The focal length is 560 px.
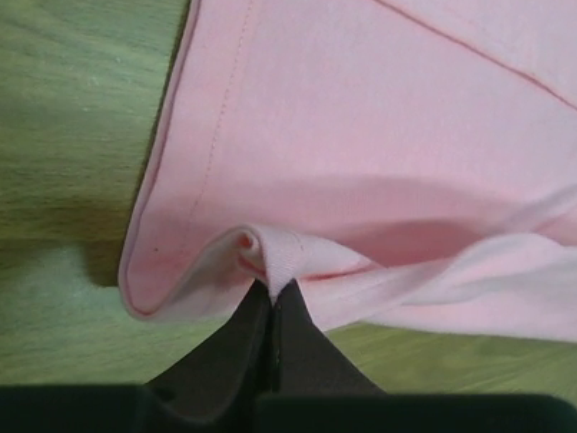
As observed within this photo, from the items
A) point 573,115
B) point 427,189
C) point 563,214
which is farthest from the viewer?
point 563,214

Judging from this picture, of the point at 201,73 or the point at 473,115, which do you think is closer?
the point at 201,73

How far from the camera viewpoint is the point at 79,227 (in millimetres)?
167

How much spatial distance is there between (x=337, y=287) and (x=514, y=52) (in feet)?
0.564

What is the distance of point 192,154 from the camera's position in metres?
0.184

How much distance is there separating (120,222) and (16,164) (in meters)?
0.035

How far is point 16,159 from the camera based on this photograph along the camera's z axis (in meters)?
0.152

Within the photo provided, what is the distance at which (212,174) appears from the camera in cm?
19.1

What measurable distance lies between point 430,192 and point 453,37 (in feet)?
0.236

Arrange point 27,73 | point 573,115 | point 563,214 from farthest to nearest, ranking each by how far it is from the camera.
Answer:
point 563,214, point 573,115, point 27,73

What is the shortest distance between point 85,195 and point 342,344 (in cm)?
13.8

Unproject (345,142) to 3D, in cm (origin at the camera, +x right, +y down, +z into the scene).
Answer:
(2.3, -3.0, 22.7)

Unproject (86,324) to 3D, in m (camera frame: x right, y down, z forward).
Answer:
(-0.063, 0.034, 0.175)

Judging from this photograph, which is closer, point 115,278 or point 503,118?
point 115,278

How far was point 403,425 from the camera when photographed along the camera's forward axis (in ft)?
0.107

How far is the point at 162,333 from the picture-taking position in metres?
0.192

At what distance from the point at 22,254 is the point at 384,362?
18.1cm

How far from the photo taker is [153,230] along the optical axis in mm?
181

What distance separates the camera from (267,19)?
0.191 metres

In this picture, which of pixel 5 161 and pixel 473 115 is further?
pixel 473 115

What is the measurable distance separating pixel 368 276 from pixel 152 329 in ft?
0.263

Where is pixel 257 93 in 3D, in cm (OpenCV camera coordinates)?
(-1.1, -4.2, 19.5)

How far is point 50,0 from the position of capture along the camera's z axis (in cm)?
14.8
